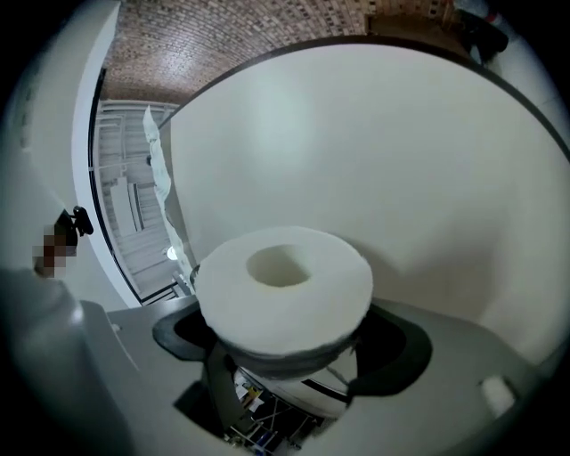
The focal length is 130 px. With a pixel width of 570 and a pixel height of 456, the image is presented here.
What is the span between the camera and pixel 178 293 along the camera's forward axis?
7.866ft

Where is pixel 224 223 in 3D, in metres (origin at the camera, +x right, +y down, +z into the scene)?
(-0.104, -0.004, 0.223)

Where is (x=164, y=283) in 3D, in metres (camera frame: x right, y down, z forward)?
(-3.432, 1.634, 2.902)

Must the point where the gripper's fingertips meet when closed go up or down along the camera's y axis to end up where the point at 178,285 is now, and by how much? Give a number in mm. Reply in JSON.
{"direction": "down", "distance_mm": 1350}

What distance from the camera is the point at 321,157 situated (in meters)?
0.103

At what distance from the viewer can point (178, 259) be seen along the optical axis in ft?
2.281

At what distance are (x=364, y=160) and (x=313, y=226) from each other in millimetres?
73

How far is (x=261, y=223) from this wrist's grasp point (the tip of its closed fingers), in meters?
0.088

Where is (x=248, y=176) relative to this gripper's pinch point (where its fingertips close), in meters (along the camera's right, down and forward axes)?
(-0.038, -0.114, 0.049)

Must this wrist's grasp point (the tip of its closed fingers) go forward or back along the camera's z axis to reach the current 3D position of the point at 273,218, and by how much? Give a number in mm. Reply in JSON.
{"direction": "forward", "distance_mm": 49}

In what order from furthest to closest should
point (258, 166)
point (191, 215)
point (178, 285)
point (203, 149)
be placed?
point (178, 285) → point (191, 215) → point (203, 149) → point (258, 166)

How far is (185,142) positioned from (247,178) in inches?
8.41

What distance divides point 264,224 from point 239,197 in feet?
0.179

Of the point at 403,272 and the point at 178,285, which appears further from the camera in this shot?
the point at 178,285

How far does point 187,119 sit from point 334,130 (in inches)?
11.62

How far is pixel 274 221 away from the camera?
0.514 ft

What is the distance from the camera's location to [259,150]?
13.3 cm

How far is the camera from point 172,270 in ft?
10.814

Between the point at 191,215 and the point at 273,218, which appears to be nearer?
the point at 273,218

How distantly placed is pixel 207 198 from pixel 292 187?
0.597 ft

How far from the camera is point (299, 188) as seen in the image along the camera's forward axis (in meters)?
0.125

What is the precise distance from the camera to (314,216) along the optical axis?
0.416ft

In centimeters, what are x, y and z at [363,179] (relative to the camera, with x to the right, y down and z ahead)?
(6.1, -3.6, 9.1)

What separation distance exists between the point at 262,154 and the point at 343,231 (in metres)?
0.114

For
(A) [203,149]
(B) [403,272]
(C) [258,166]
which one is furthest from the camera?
(A) [203,149]

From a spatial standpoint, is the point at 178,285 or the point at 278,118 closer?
the point at 278,118

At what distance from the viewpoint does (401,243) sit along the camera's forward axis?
0.293 ft
